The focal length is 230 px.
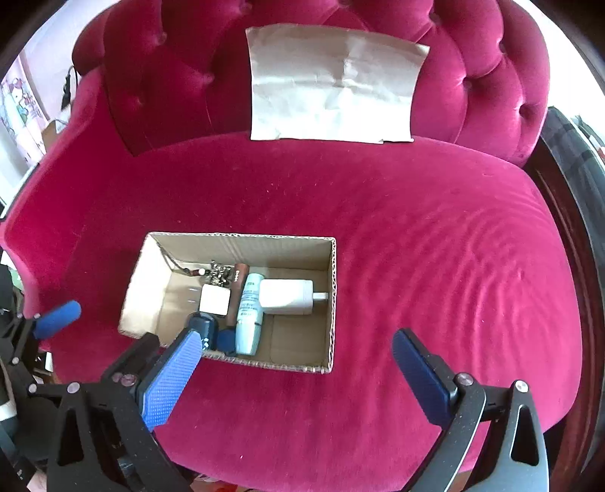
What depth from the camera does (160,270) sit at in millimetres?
250

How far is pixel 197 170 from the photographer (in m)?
0.36

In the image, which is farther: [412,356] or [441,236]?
[441,236]

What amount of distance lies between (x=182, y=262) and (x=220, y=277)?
7.0 cm

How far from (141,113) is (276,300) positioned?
1.780ft

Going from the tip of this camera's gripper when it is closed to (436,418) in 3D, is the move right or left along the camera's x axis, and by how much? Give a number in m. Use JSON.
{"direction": "right", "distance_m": 0.049}

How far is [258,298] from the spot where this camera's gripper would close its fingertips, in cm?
9.0

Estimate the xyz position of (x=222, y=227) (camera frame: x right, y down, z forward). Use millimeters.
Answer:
(-104, -47, 299)

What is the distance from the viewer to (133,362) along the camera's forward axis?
0.07 metres

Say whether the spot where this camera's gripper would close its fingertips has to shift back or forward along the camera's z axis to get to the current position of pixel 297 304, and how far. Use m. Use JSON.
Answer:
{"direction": "forward", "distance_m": 0.078}

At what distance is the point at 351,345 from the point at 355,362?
1.9 cm

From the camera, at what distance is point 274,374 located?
8.58 inches

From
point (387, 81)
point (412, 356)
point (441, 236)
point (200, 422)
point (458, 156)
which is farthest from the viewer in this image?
point (458, 156)

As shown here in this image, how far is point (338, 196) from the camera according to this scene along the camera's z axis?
309 mm

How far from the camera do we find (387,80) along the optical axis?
301mm

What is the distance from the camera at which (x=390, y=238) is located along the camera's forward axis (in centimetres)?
27.8

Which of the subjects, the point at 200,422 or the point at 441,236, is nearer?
the point at 200,422

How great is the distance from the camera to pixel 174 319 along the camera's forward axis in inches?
9.63

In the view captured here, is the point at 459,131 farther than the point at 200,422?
Yes

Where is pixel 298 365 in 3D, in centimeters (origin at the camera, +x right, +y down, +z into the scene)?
(-0.1, 10.3, 21.7)

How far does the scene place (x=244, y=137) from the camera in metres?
0.39

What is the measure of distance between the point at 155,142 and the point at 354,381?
0.62 meters

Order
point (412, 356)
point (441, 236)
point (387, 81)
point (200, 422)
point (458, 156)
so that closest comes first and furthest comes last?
1. point (412, 356)
2. point (200, 422)
3. point (441, 236)
4. point (387, 81)
5. point (458, 156)

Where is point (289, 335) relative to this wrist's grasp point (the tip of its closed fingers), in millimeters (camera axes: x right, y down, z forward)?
(-12, 39, 103)

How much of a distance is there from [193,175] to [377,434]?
456mm

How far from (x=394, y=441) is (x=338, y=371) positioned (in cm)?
10.7

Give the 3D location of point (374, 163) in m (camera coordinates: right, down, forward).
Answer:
(0.120, -0.159, 0.335)
